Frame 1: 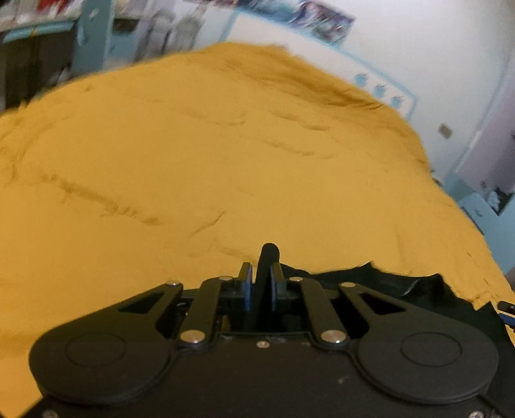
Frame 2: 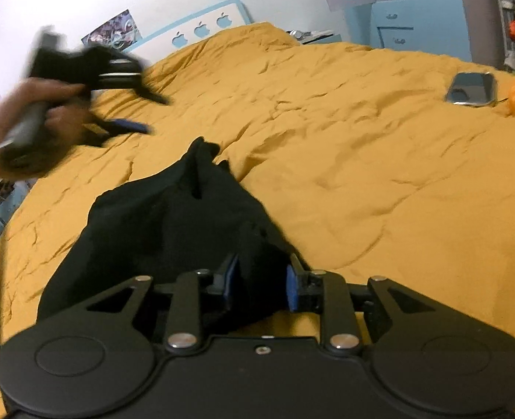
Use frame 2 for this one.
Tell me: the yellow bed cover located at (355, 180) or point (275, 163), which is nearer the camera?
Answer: The yellow bed cover located at (355, 180)
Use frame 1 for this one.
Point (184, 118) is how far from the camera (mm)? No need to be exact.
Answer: Around 440 mm
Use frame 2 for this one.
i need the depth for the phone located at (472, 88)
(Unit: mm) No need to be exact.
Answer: Around 276 mm
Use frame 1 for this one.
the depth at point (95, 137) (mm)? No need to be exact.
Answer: Around 277 mm
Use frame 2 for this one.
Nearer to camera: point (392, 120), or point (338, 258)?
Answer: Point (338, 258)
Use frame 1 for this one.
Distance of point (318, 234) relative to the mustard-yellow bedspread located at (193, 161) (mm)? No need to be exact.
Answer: Around 215 mm
